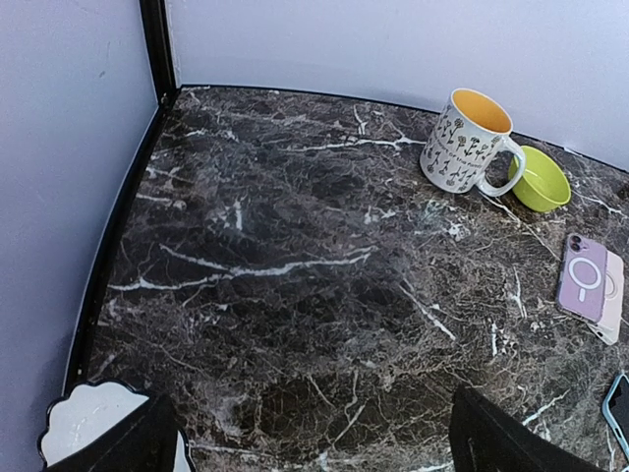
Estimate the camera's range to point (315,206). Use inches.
approx. 15.3 in
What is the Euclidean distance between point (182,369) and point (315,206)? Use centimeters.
approx. 22.9 cm
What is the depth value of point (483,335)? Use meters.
approx. 0.327 m
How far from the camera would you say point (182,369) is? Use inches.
approx. 10.9 in
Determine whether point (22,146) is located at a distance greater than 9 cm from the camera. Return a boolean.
true
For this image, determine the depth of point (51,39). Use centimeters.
approx. 21.5 cm
